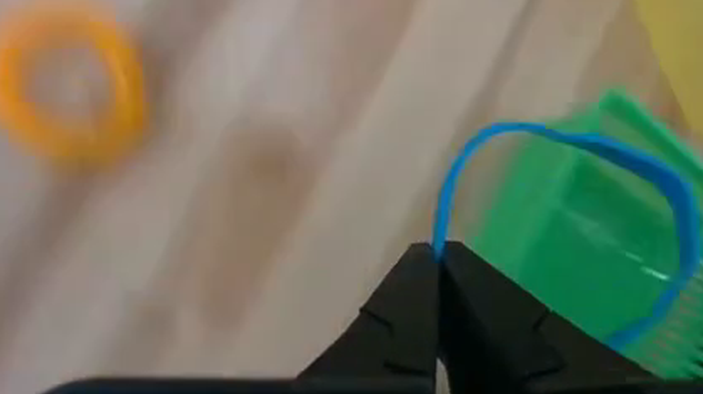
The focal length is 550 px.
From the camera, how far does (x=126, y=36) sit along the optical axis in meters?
0.195

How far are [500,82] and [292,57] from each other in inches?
3.82

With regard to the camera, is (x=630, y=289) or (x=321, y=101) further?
(x=630, y=289)

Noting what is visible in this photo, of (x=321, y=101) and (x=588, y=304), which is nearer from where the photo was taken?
(x=321, y=101)

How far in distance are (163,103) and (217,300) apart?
0.079 meters

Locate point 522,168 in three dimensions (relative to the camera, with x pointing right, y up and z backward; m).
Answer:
(0.076, 0.013, -0.236)

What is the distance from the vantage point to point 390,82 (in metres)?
0.228

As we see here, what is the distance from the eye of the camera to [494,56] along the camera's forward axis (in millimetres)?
241

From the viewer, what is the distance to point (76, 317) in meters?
0.206

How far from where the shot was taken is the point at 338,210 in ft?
0.756

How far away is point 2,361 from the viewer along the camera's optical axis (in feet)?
0.658

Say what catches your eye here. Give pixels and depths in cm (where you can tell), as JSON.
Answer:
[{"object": "orange band", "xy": [61, 79]}, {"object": "green basket", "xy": [635, 255], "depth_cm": 28.8}, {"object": "blue rubber band", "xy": [643, 165]}]

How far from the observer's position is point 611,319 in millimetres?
288

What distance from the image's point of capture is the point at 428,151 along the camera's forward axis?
23.9 cm

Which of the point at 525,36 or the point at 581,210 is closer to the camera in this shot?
the point at 525,36

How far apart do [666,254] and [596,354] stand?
0.275m

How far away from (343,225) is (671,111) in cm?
19.2

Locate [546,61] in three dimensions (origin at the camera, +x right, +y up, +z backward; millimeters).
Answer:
(93, 65, -250)
